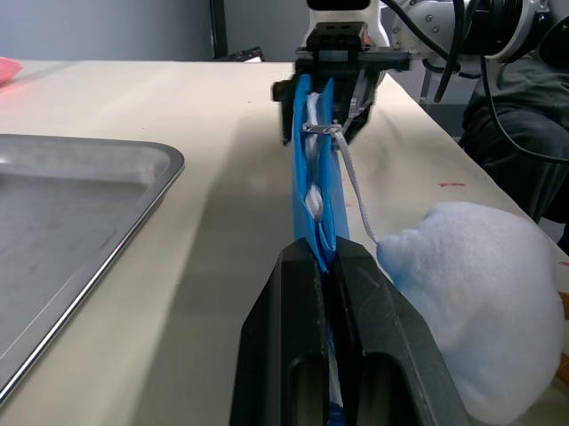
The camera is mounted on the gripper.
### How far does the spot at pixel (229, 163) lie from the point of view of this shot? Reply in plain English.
From the lens, the spot at pixel (229, 163) is about 312 mm away.

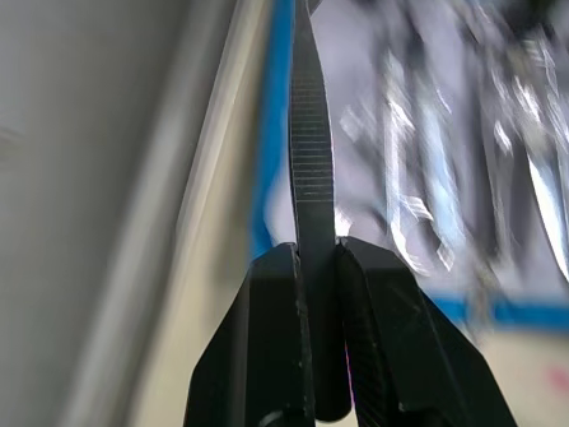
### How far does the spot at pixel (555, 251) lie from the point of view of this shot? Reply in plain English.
From the lens, the spot at pixel (555, 251) is about 200 mm away.

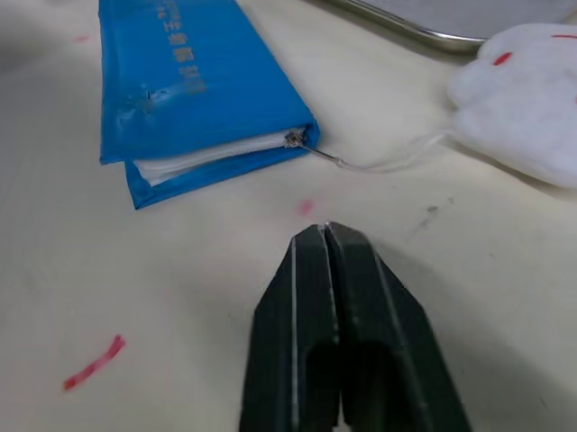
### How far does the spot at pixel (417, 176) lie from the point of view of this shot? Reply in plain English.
From the lens, the spot at pixel (417, 176) is about 141 mm away.

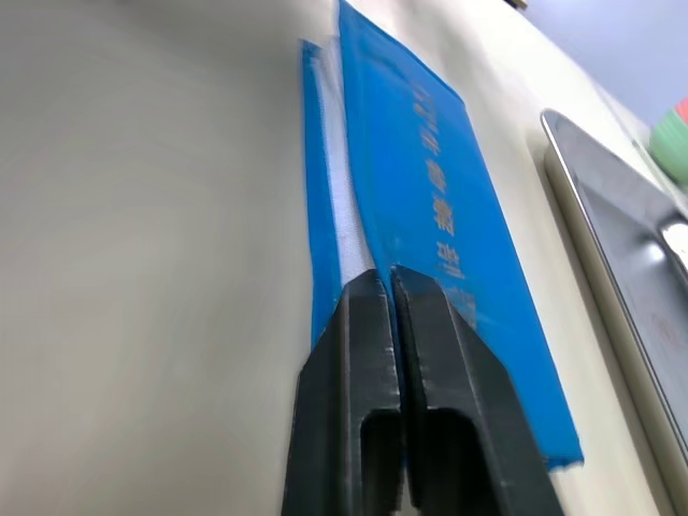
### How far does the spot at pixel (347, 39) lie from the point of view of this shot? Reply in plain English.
From the lens, the spot at pixel (347, 39) is about 159 mm away.

